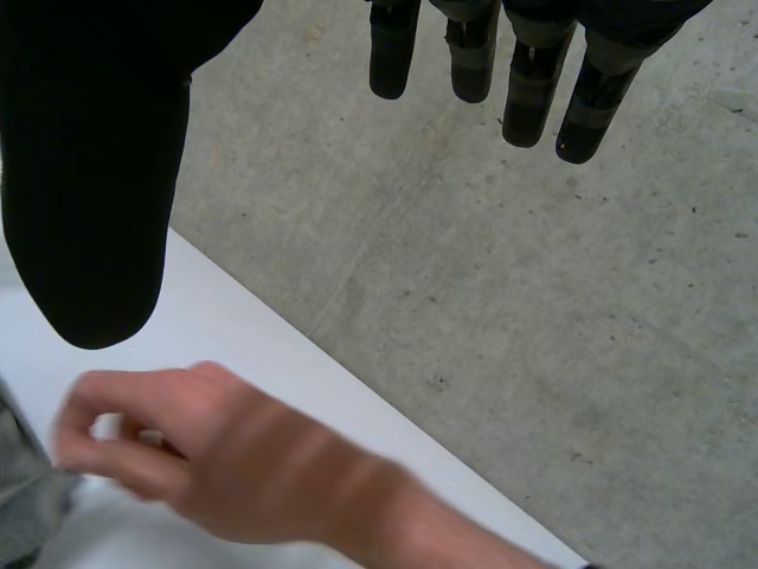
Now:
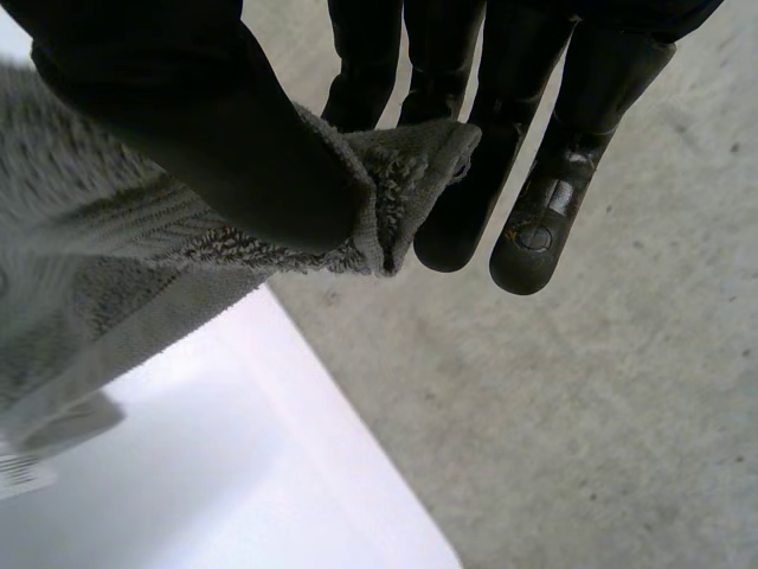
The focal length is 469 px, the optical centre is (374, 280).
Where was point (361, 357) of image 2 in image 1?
[490, 434]
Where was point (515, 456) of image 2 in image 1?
[696, 497]
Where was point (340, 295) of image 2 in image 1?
[449, 378]
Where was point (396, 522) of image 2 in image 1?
out of view
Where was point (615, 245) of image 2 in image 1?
[715, 243]
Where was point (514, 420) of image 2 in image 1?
[678, 456]
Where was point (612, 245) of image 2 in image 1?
[713, 244]
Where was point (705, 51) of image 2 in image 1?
[731, 32]
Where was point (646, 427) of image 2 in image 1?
out of view
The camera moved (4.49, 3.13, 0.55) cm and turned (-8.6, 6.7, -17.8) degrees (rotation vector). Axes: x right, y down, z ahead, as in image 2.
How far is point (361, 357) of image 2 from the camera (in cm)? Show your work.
In image 1: (490, 434)
Lens distortion: small
With the camera's turn undone = (490, 434) rotated by (8.6, -6.7, 17.8) degrees = (392, 376)
Disparity in x = 392 - 361 = 31 px
Pixels from centre = 392 - 374 = 18 px
Depth = (focal length · move right - pixels from centre · move ahead) / disparity = (469 · 4.49 - 18 · 0.55) / 31 = (2105.81 - 9.9) / 31 = 2095.91 / 31 = 67.6 cm
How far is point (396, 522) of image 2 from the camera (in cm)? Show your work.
In image 1: out of view, so can't triangulate
Depth ≈ 58.9 cm
